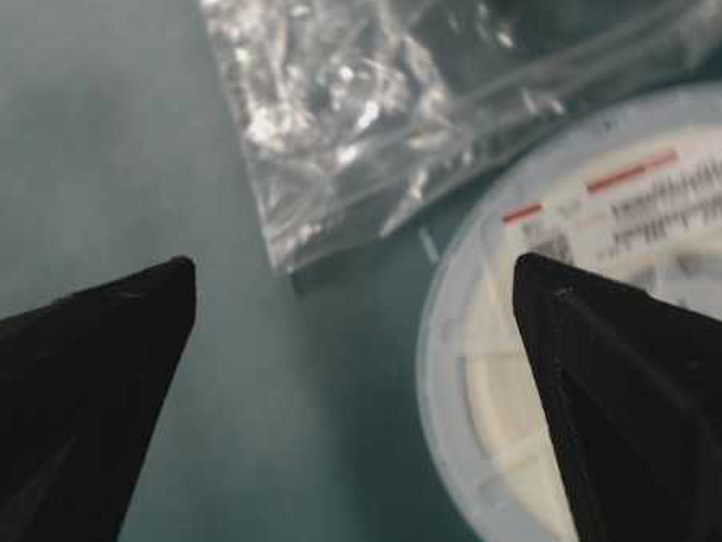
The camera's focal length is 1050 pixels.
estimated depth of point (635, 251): 0.328 m
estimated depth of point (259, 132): 0.428 m
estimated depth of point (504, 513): 0.305 m
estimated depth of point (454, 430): 0.323 m
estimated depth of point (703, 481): 0.081 m
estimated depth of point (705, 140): 0.336 m
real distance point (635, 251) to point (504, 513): 0.091 m
